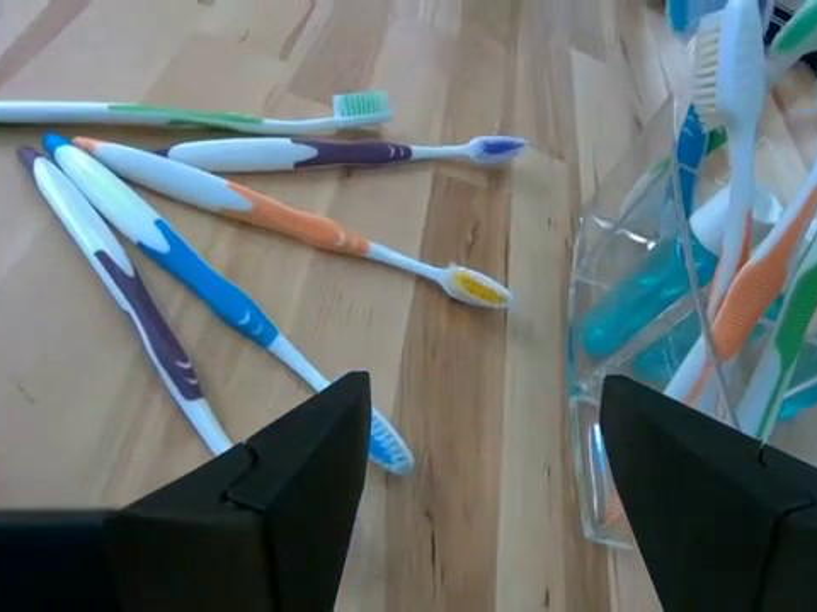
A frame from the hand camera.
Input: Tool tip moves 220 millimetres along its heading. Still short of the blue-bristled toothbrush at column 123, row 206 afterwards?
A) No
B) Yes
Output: A
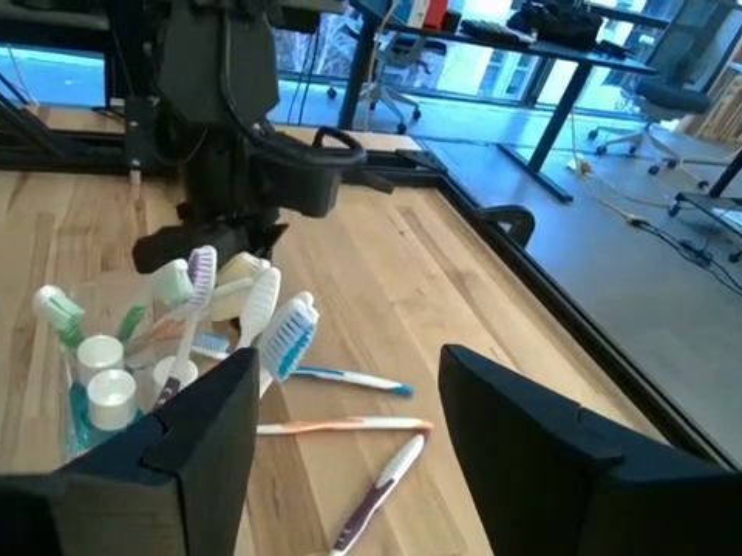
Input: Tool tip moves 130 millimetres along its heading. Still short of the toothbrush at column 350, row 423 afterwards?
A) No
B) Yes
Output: B
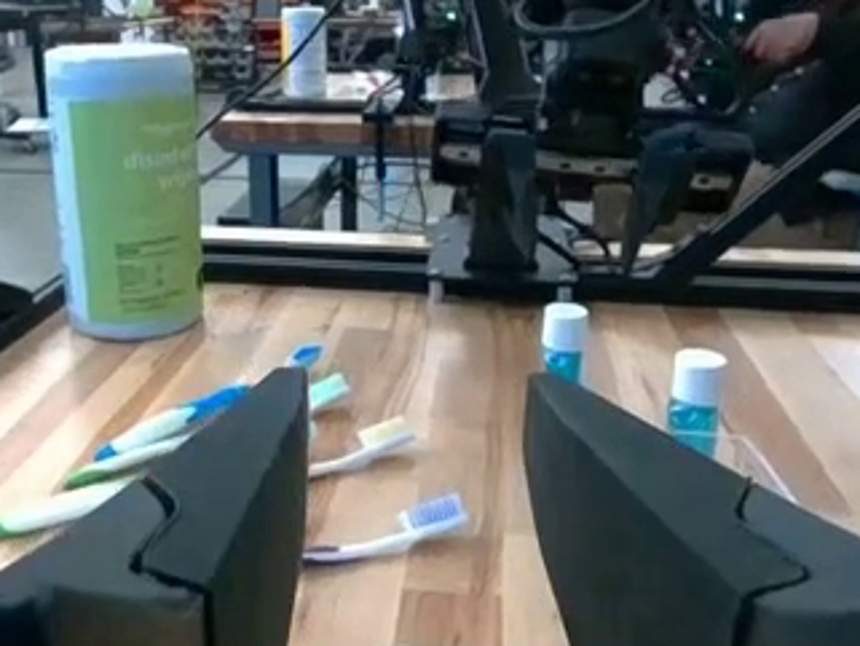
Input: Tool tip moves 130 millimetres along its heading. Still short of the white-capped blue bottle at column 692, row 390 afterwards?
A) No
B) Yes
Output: B
